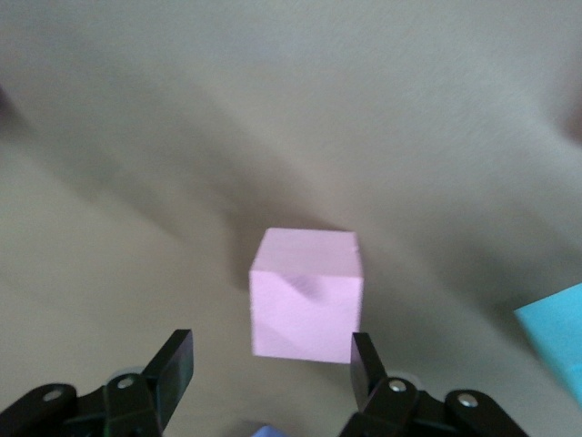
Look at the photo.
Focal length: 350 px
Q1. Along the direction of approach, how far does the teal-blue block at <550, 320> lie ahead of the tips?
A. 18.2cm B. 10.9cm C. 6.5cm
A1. C

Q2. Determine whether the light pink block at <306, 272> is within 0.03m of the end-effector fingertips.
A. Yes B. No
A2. B

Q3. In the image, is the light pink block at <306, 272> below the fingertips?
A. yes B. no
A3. B

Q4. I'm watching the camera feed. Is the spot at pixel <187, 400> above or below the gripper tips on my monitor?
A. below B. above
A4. A

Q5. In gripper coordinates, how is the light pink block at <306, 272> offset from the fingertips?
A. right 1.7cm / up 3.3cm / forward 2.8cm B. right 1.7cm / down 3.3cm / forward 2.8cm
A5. A

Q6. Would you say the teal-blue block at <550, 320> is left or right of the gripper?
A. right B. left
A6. A

